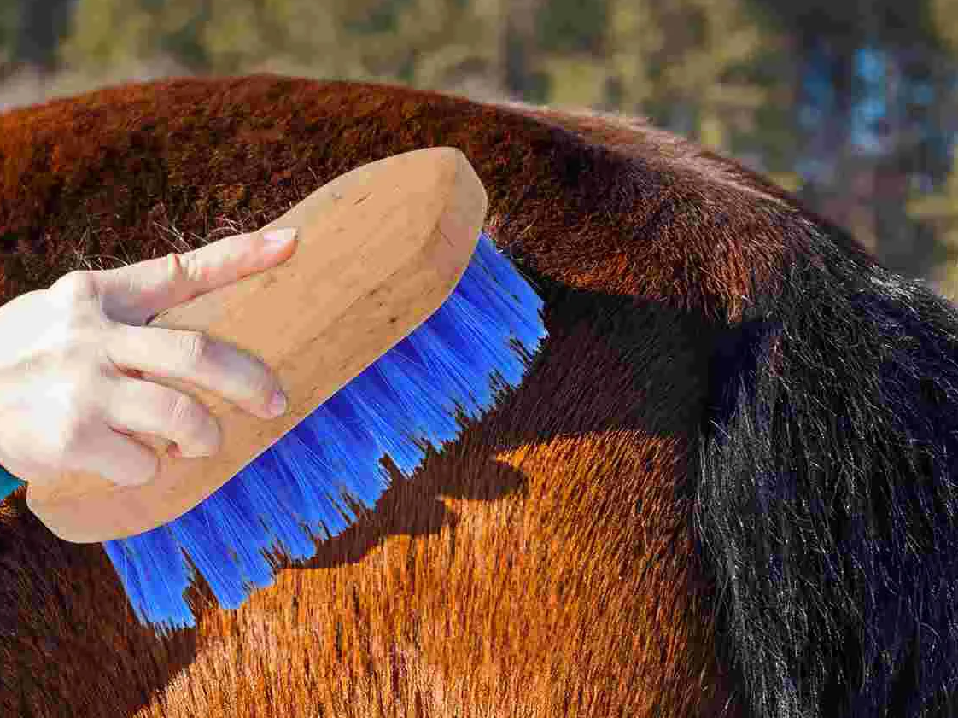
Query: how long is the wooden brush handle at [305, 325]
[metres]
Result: around 0.225 m
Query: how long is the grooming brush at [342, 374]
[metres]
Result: around 0.226 m
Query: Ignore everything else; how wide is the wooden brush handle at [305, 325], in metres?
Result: around 0.057 m
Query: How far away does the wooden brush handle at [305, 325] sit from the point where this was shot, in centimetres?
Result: around 79.0 cm
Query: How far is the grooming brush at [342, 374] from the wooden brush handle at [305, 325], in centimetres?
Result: around 2.9 cm
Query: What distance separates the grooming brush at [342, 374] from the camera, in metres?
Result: around 0.808 m
